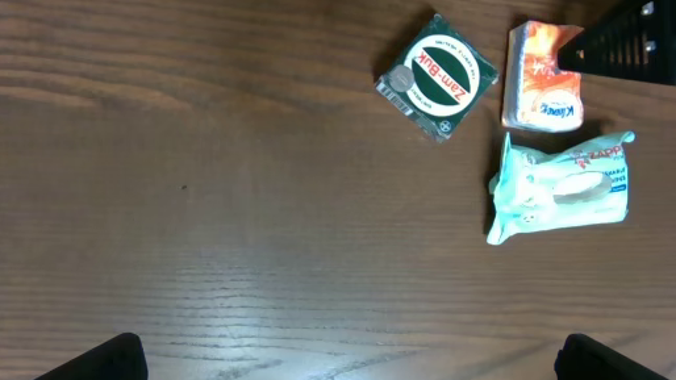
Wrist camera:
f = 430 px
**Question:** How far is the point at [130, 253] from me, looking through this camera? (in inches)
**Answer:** 11.7 inches

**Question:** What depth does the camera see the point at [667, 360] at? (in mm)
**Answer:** 355 millimeters

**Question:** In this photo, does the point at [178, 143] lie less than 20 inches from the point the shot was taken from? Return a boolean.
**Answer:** true

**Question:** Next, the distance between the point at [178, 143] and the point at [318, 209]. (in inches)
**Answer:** 4.3 inches

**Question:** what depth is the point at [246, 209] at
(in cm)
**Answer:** 30.7 centimeters

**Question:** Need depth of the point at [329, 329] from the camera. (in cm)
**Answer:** 31.7 centimeters

